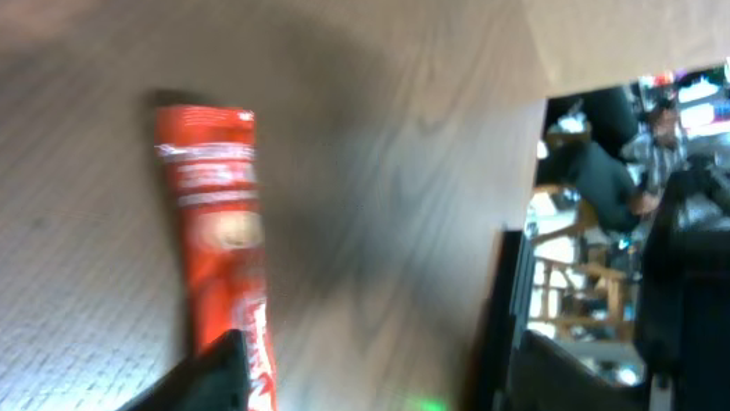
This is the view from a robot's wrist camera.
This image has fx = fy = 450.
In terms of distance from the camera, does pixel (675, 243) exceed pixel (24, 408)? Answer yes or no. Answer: yes
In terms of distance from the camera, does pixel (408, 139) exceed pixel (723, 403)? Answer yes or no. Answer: yes
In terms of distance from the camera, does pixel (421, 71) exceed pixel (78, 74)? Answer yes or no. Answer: yes
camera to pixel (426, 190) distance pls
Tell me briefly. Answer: That's 35.9 centimetres.
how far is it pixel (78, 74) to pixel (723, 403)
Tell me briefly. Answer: About 29.0 centimetres.
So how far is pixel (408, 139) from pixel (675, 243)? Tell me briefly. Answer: Roughly 18.6 centimetres.
